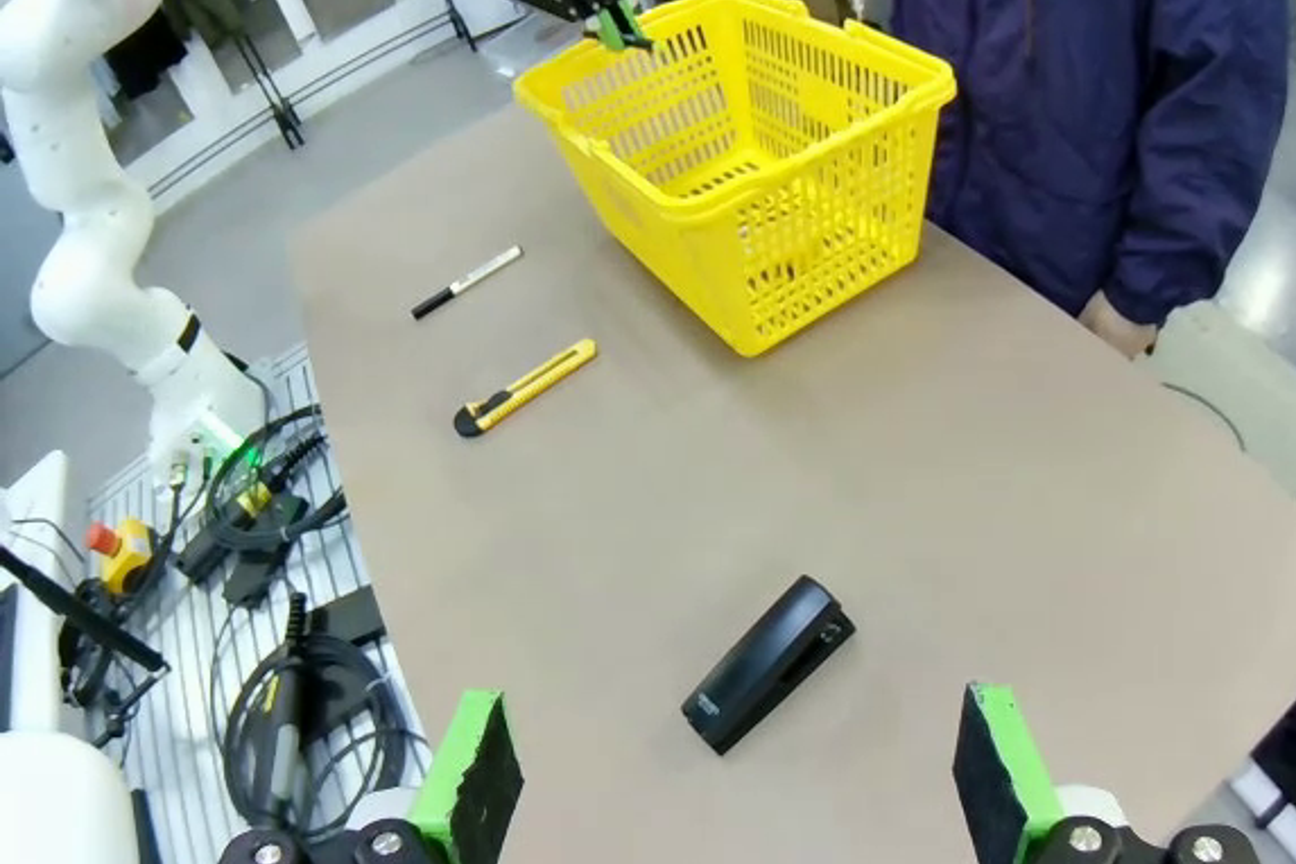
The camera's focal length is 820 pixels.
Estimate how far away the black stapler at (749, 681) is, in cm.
48.8
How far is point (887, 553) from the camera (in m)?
0.545
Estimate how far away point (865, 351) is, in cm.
66.0
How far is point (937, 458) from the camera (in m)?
0.581
